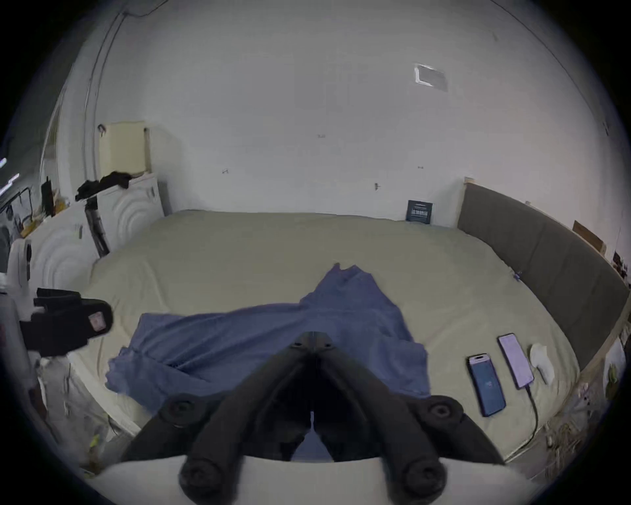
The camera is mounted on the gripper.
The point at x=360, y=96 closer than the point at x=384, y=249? Nope
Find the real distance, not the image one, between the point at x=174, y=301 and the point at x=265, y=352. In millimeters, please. 300
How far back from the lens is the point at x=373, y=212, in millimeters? 1110
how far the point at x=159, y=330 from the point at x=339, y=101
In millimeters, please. 1246
